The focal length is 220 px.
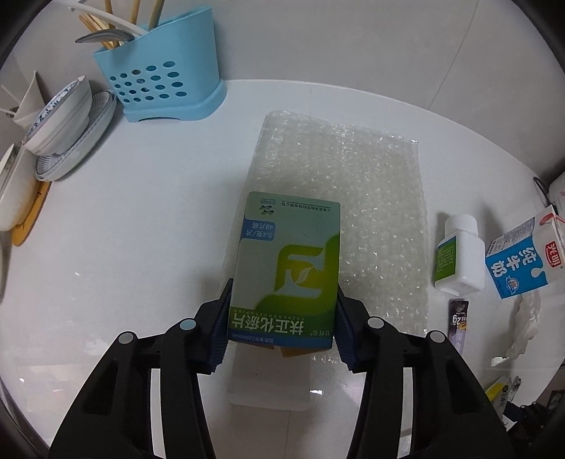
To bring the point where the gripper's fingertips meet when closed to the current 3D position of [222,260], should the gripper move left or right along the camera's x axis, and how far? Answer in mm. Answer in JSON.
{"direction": "left", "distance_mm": 44}

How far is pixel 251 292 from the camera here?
9.1 centimetres

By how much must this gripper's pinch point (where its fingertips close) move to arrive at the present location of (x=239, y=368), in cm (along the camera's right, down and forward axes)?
(-3.0, 6.5, 0.4)

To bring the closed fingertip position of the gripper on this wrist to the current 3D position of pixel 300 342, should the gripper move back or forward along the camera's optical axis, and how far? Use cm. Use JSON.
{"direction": "back", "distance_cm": 4.7}

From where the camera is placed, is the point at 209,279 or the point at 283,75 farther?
the point at 283,75

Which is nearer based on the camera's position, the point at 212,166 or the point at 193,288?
the point at 193,288

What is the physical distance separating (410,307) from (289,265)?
126mm

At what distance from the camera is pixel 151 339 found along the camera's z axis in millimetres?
67

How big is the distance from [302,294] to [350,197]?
122 millimetres

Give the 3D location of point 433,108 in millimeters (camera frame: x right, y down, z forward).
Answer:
(244, -196, 239)

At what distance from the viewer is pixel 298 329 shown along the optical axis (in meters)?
0.086

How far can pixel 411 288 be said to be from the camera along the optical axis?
0.155m

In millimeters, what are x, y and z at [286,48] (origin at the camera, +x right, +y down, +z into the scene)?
(8, -231, 201)

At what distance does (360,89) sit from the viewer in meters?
0.247

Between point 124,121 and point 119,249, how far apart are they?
21.3 cm

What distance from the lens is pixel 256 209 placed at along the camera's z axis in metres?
0.103

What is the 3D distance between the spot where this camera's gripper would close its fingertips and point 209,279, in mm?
61

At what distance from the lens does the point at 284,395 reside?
127 mm

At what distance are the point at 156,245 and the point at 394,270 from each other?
202 mm

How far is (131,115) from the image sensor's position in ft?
0.714

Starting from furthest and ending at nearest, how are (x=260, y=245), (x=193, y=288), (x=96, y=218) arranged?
(x=96, y=218)
(x=193, y=288)
(x=260, y=245)

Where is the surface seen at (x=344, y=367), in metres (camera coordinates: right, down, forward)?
(0.048, 0.101, 0.135)

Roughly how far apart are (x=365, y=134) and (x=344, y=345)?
0.727 ft

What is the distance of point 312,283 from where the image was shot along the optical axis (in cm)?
9.3

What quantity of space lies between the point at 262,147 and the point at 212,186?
0.207ft

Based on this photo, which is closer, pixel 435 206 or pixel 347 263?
pixel 347 263

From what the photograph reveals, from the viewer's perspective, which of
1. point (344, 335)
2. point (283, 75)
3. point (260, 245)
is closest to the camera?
point (344, 335)
